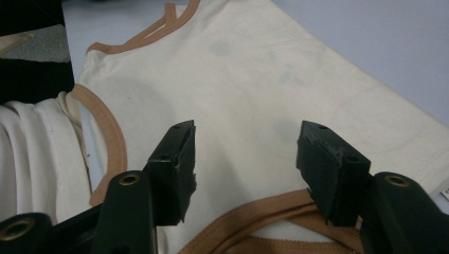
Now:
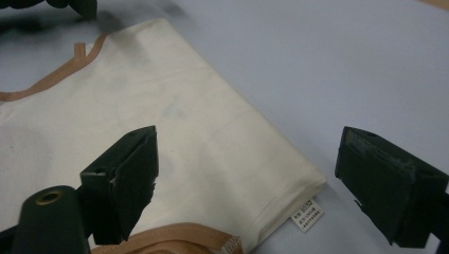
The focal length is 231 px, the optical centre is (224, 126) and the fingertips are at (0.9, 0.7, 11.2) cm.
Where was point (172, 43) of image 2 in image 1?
[270, 13]
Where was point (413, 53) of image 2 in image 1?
out of view
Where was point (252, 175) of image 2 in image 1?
[399, 146]
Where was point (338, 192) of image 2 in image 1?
out of view
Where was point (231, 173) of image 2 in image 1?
[373, 143]
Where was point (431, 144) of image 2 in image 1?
out of view
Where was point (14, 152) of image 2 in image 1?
[133, 104]
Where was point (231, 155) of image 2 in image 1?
[367, 126]
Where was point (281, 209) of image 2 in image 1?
[440, 181]
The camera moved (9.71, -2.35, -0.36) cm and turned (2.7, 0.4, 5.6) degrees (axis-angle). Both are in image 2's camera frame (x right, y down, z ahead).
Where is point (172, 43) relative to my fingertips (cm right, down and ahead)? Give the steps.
In image 1: (270, 13)
Lens distortion: small
Without the rotation = (270, 13) rotated by (-2.7, -0.4, -5.6) degrees = (257, 23)
Disparity in x = 257 - 172 = 85 px
Pixels from centre = 257 - 224 = 33 px
Depth = (focal length · move right - pixels from centre · move ahead) / disparity = (231 · 9.71 - 33 · (-0.36)) / 85 = (2243.01 - (-11.88)) / 85 = 2254.89 / 85 = 26.5 cm
Right of the camera = (x - centre x) · depth / focal length = (172 - 224) · 26.5 / 231 = -6.0 cm
Down from the camera = (y - centre y) · depth / focal length = (43 - 126) · 26.5 / 231 = -9.5 cm
Offset = (right, down, depth) - fingertips = (-6.0, -9.5, 26.5) - (0.9, 0.7, 11.2) = (-6.9, -10.2, 15.3) cm
Between the fingers? no
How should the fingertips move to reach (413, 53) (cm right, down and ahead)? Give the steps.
In image 1: out of view, so can't triangulate
Depth ≈ 22.4 cm
Right of the camera ≈ 18.6 cm
Down from the camera ≈ -7.2 cm
Offset = (right, down, depth) - fingertips = (18.6, -7.2, 22.4) - (0.9, 0.7, 11.2) = (17.7, -7.9, 11.2) cm
Between the fingers? no
